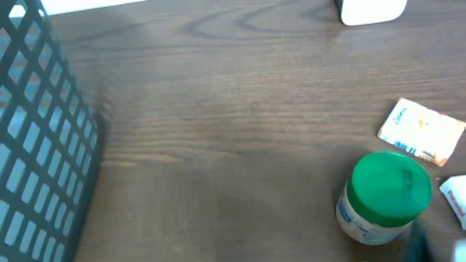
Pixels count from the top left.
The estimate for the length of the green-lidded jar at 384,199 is 9 cm.
